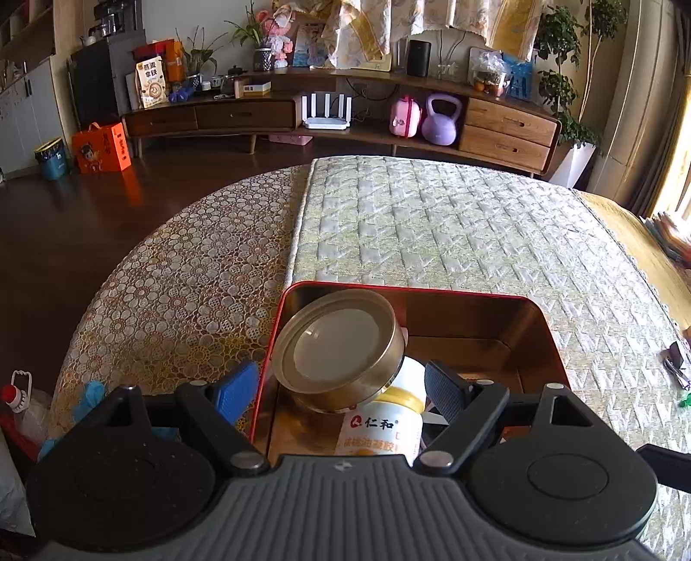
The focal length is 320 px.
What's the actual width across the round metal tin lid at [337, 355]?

around 0.07 metres

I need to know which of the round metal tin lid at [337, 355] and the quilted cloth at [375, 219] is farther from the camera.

the quilted cloth

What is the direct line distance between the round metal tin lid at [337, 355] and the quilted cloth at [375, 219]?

around 0.24 metres

